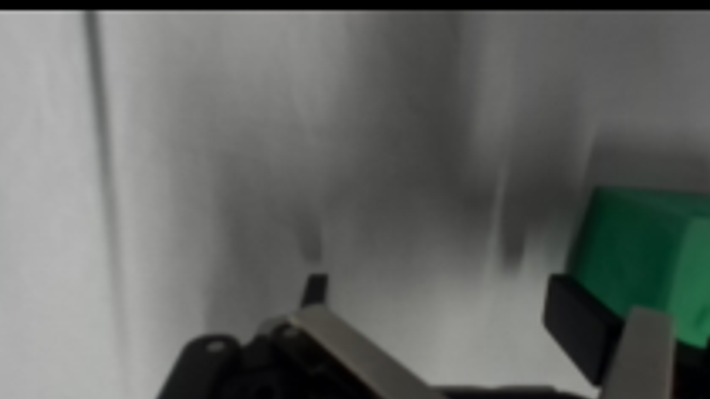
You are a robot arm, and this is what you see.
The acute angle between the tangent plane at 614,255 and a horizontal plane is 86°.
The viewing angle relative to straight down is 11°.
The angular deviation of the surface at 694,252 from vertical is 86°.
